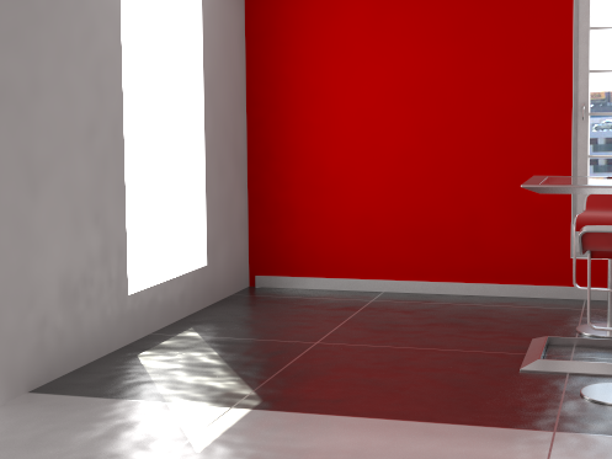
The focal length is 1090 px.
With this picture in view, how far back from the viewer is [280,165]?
858 cm

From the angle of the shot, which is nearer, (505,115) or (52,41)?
(52,41)

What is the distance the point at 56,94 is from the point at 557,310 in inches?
150

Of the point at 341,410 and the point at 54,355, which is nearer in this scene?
the point at 341,410

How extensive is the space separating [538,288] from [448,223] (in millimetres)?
816

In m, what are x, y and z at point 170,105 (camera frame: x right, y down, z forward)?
(-0.97, -0.89, 7.82)

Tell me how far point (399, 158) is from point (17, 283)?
3689 mm

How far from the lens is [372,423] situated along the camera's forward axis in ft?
16.2

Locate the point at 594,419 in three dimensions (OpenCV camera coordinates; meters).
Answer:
(1.30, 0.86, 4.99)

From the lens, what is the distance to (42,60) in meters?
5.60

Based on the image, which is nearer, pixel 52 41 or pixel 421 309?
pixel 52 41

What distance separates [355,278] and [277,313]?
109 cm

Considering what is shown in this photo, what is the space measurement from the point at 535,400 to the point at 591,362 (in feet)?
2.33

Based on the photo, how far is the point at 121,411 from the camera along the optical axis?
17.0 ft

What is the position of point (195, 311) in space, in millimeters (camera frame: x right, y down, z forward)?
(-780, 580, 7681)

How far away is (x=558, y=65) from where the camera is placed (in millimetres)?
7909

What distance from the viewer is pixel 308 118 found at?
8479mm

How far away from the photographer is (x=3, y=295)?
209 inches

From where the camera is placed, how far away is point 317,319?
7.38 meters

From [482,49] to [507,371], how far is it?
3000 millimetres

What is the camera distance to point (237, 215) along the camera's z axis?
333 inches

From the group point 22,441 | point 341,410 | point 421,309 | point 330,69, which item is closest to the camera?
point 22,441

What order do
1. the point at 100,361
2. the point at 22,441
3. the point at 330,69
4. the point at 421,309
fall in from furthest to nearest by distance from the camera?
1. the point at 330,69
2. the point at 421,309
3. the point at 100,361
4. the point at 22,441
